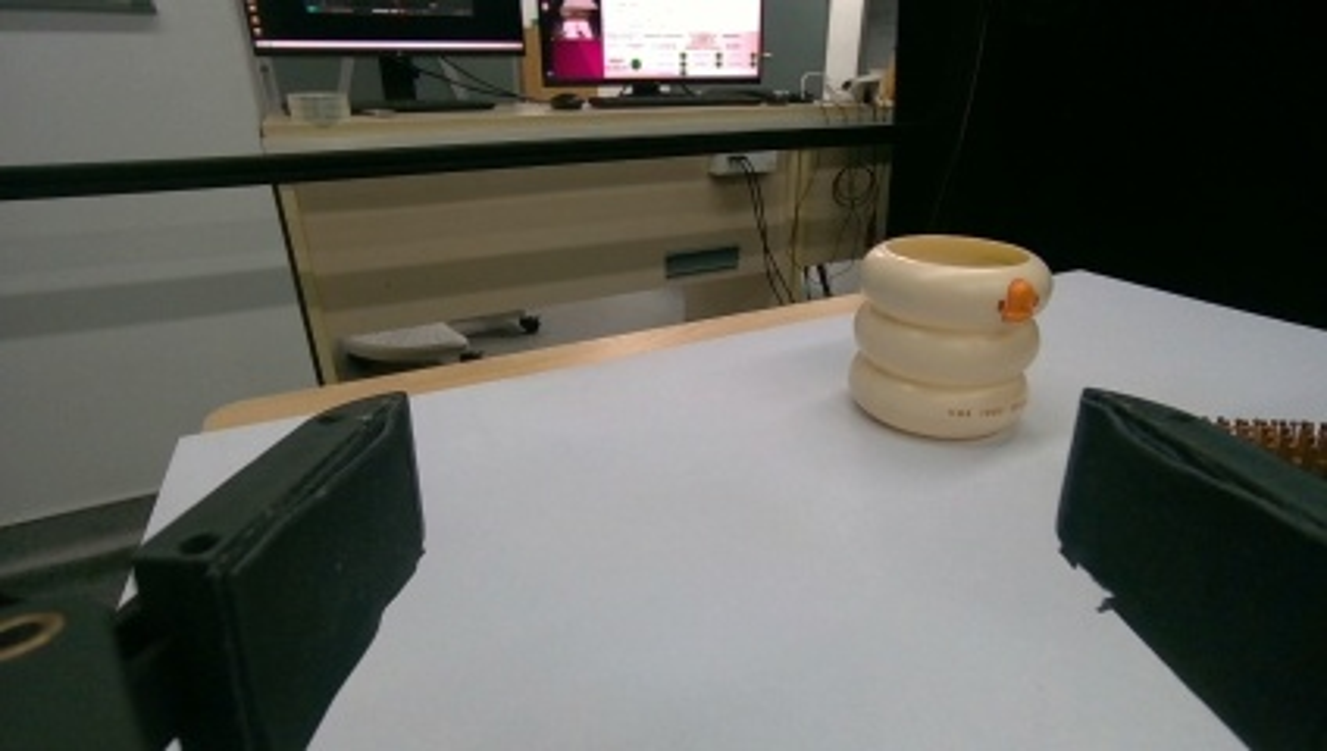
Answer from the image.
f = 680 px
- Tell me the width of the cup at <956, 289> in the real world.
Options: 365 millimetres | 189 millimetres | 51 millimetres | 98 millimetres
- 98 millimetres
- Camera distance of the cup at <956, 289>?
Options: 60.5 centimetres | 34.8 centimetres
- 34.8 centimetres
